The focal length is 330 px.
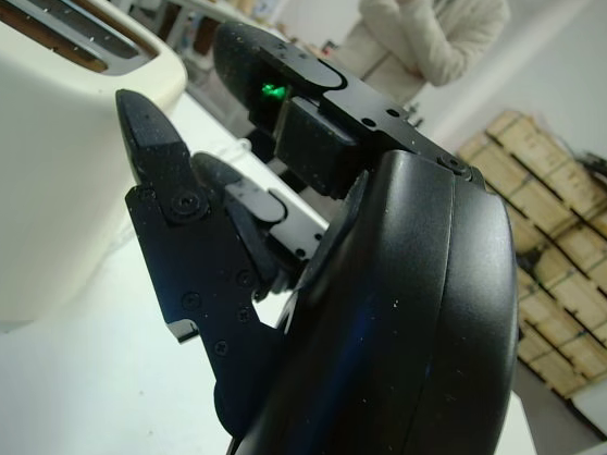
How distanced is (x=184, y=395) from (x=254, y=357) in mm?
206

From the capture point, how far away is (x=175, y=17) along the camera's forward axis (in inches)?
82.28

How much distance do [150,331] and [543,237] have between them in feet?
9.698

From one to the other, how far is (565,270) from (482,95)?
143.3 centimetres

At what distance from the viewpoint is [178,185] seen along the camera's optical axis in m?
0.080

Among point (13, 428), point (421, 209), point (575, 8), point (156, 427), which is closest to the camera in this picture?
point (421, 209)

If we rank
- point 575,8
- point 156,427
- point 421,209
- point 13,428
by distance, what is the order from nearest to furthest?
point 421,209 → point 13,428 → point 156,427 → point 575,8

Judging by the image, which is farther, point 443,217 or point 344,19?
point 344,19

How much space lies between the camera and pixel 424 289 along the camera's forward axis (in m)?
0.056

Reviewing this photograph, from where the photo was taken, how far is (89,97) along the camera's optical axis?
0.115m

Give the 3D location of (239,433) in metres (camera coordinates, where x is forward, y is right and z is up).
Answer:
(0.062, -0.012, -0.040)

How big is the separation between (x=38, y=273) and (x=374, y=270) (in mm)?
191

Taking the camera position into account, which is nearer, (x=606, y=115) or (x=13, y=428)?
(x=13, y=428)

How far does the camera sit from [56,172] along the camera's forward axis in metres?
0.131

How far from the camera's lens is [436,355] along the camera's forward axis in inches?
2.01

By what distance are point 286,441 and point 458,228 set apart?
0.161 feet

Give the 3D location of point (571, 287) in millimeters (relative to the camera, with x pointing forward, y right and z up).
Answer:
(2429, 1917, -433)

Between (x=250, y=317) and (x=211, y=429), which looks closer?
(x=250, y=317)

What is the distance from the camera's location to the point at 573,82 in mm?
2410

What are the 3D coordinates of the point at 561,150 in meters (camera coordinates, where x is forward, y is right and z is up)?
(2.330, 1.770, 0.526)

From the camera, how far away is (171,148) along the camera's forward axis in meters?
0.086

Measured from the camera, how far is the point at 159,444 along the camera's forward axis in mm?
202

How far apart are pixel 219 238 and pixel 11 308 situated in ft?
0.605
